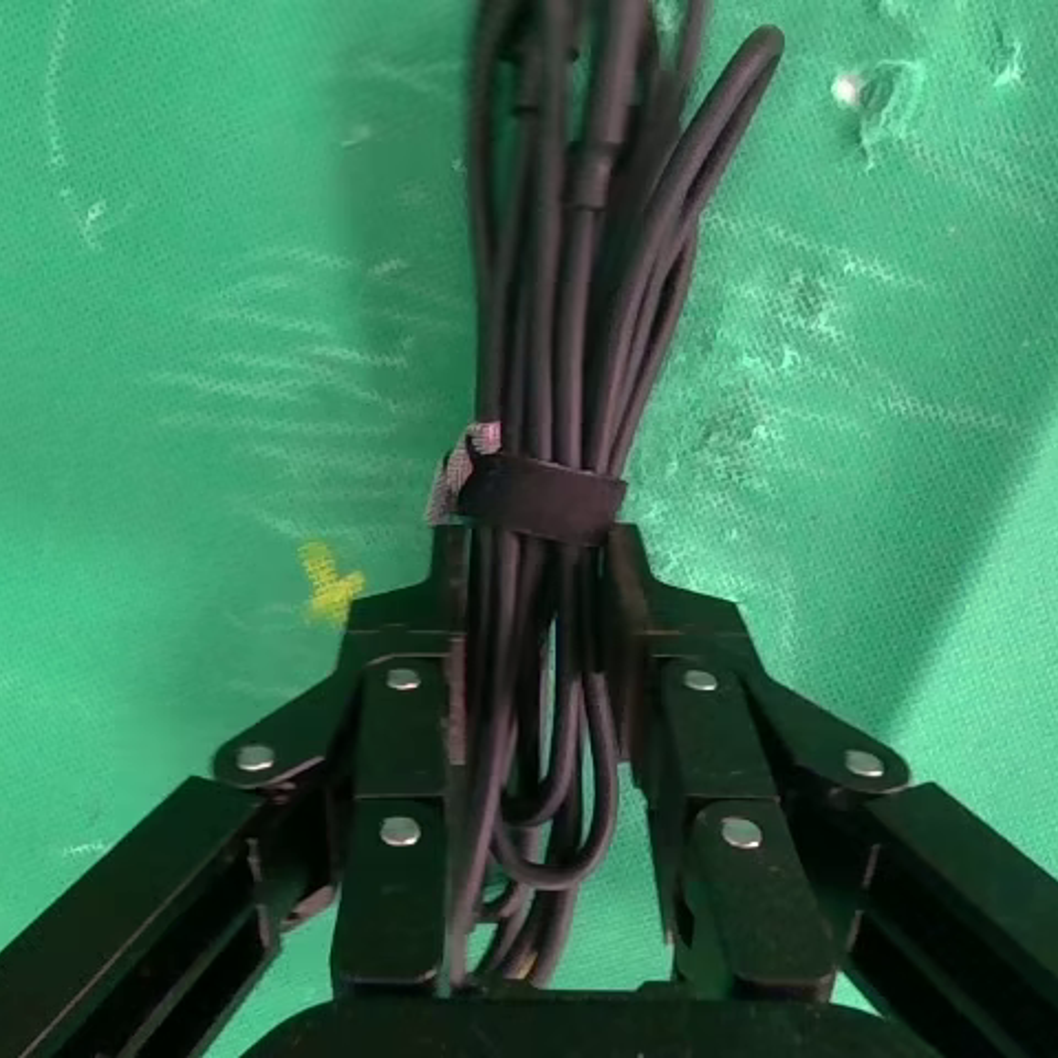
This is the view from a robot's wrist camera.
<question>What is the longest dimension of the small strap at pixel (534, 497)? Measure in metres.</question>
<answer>0.024</answer>
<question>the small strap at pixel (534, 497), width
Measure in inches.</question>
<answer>0.4</answer>
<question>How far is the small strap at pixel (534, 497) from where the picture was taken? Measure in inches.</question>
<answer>5.5</answer>
